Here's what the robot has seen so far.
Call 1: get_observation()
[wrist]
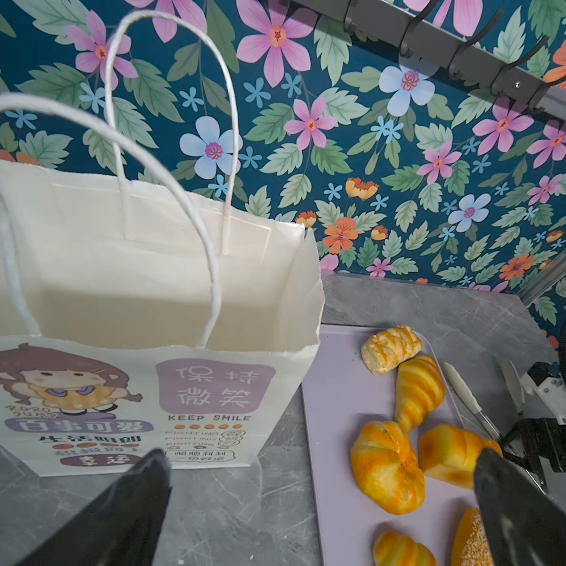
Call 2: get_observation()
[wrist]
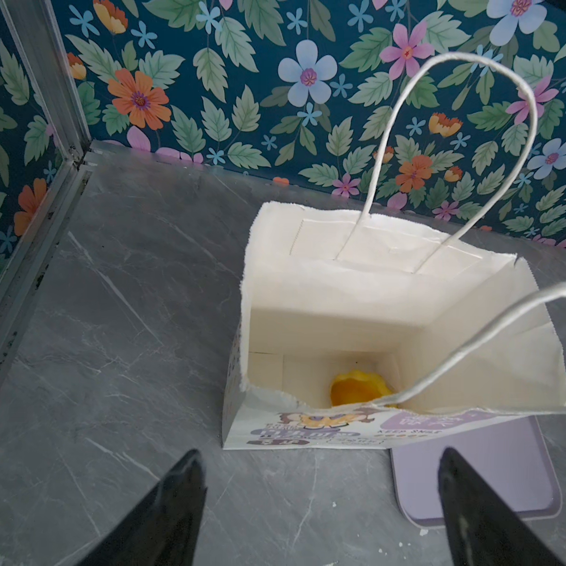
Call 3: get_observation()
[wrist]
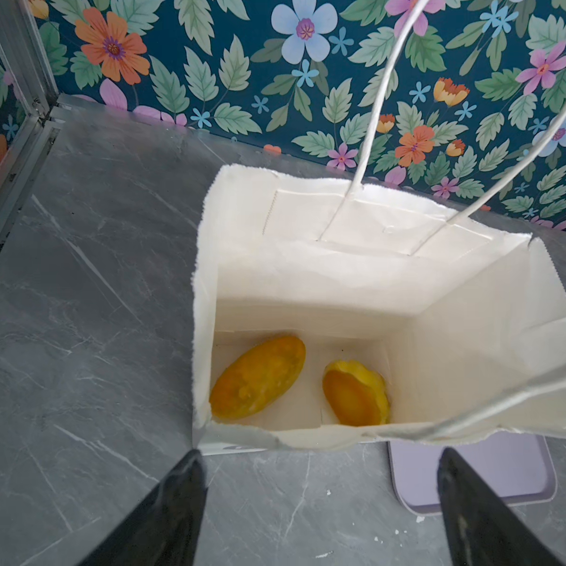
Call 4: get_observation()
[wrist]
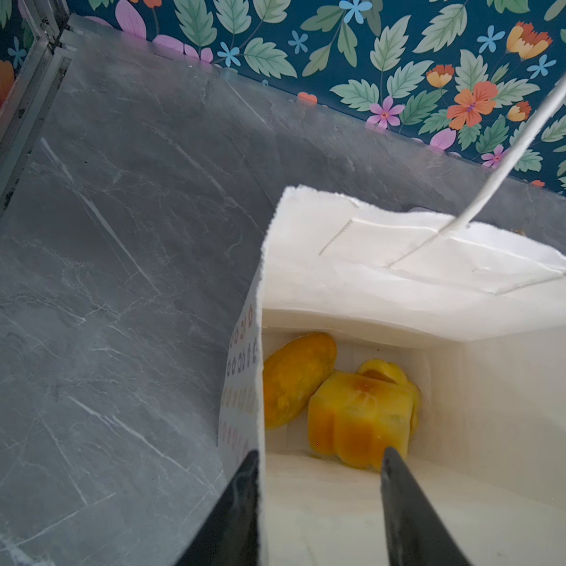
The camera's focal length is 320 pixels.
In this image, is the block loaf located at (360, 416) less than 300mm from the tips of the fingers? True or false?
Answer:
true
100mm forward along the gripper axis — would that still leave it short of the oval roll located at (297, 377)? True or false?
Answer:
true
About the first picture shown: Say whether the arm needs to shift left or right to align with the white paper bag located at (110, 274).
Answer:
left
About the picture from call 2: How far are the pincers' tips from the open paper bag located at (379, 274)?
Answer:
~185mm
